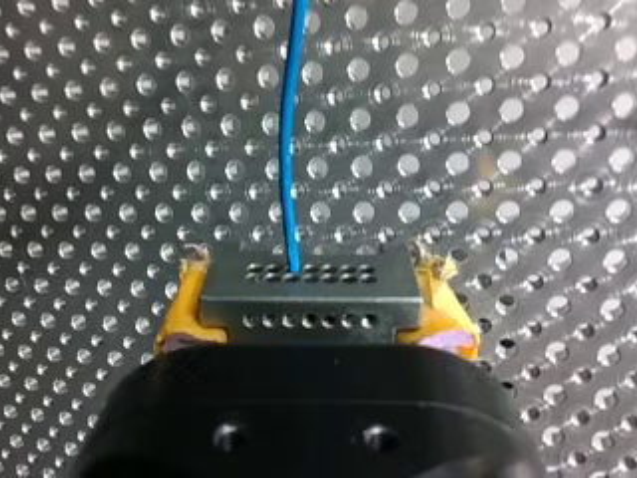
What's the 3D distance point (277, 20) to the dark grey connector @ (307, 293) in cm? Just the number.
17.3
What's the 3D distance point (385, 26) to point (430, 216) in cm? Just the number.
8.0
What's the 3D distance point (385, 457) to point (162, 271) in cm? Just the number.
24.7
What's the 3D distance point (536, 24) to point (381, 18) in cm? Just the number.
5.9
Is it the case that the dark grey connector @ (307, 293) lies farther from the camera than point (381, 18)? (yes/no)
No
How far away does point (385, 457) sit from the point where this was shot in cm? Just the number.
7.0
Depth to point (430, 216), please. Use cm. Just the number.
25.6
